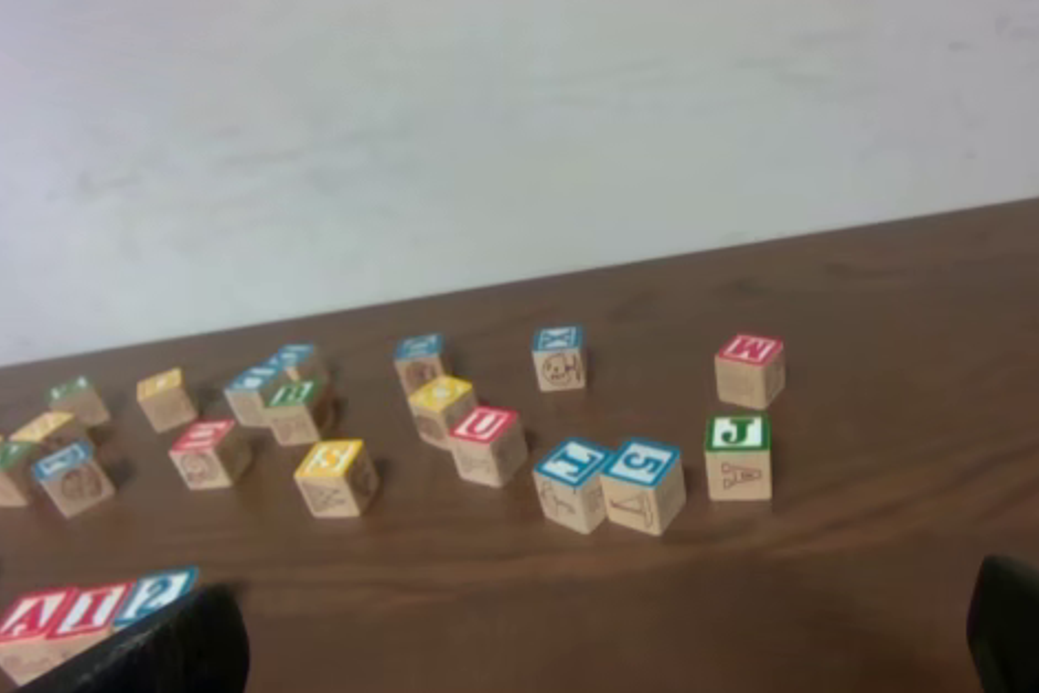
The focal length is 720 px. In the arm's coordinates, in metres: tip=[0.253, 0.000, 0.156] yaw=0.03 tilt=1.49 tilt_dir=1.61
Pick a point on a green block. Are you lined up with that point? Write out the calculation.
Green block: pixel (740, 433)
Going straight down, the gripper lands: below the image
Error right in the image: about 0.051 m
Error up in the image: about 0.224 m
Image right, in the arm's axes = (cos(yaw), sin(yaw)) = (cos(0.03), sin(0.03)) = (1.000, 0.030)
Image up, in the arm's axes = (-sin(yaw), cos(yaw)) = (-0.030, 1.000)
Move = error right * image right + error up * image up = 0.051 * (1.000, 0.030) + 0.224 * (-0.030, 1.000) = (0.044, 0.226) m
Goal = tip + move = (0.253, 0.000) + (0.044, 0.226) = (0.297, 0.226) m
Length of the move = sqrt(0.044^2 + 0.226^2) = 0.230 m
Lined up (within 0.02 m)? 0.230 >= 0.02, so no
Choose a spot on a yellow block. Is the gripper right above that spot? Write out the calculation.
Yellow block: pixel (334, 455)
Going straight down, the gripper lands: below the image
Error right in the image: about -0.163 m
Error up in the image: about 0.253 m
Image right, in the arm's axes = (cos(yaw), sin(yaw)) = (cos(0.03), sin(0.03)) = (1.000, 0.030)
Image up, in the arm's axes = (-sin(yaw), cos(yaw)) = (-0.030, 1.000)
Move = error right * image right + error up * image up = -0.163 * (1.000, 0.030) + 0.253 * (-0.030, 1.000) = (-0.171, 0.248) m
Goal = tip + move = (0.253, 0.000) + (-0.171, 0.248) = (0.082, 0.248) m
Length of the move = sqrt((-0.171)^2 + 0.248^2) = 0.301 m
Lined up (within 0.02 m)? 0.301 >= 0.02, so no
